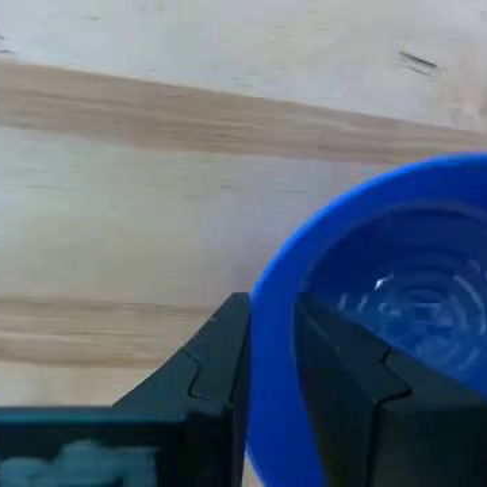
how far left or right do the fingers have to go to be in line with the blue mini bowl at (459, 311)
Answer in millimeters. 65 millimeters to the right
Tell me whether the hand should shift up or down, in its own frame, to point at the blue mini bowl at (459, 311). down
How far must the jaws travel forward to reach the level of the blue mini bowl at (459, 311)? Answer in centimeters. approx. 3.8 centimeters
